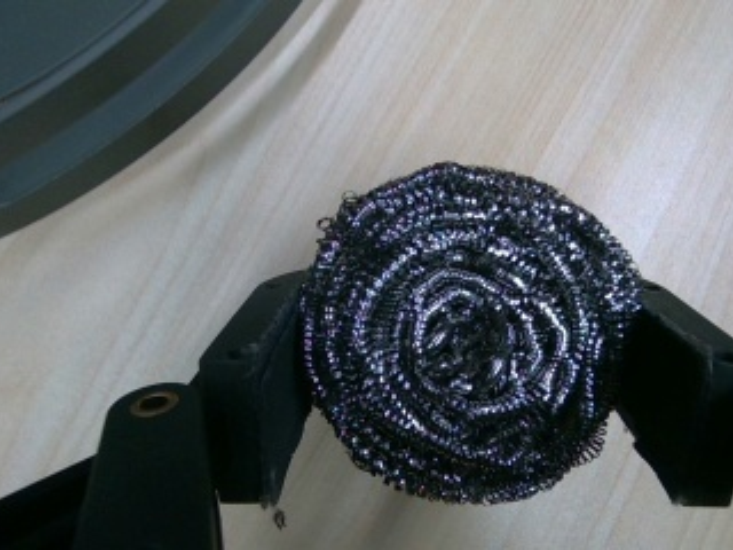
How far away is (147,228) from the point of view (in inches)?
5.74

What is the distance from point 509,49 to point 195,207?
10.6cm

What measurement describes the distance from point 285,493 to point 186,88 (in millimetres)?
113

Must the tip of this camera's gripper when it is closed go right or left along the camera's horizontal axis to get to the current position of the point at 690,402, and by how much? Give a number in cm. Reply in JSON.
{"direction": "right", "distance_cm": 2.7}

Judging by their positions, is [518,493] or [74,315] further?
[74,315]

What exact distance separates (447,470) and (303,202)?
0.296 feet

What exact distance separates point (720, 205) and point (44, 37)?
0.209 m

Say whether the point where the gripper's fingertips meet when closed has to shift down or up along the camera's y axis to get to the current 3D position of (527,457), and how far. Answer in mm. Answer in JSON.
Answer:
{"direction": "down", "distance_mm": 22}

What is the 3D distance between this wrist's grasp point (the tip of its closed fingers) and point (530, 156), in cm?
6.3

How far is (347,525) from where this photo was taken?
13.5 centimetres

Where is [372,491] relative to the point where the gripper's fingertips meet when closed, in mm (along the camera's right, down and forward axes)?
(-18, 52, 24)

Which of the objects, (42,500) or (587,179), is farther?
(587,179)

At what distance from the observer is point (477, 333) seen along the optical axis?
0.079m

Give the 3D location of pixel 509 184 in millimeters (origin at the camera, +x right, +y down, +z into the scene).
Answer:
(23, -15, 78)

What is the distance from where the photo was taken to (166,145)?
0.149 metres

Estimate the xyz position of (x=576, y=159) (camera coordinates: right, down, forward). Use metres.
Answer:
(0.064, -0.036, 0.147)

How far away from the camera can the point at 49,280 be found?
144 millimetres

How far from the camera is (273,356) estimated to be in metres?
0.076

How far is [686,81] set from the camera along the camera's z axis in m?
0.150

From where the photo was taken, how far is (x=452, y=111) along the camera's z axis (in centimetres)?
14.9

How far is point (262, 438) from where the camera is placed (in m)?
0.070

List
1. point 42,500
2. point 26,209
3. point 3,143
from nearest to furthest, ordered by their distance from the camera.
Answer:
1. point 42,500
2. point 3,143
3. point 26,209

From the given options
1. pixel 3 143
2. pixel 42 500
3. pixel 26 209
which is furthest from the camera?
pixel 26 209

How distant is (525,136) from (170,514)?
13.6 cm

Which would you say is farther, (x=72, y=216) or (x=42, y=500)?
(x=72, y=216)

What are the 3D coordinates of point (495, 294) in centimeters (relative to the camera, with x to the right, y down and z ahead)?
(2.1, 0.3, 7.8)
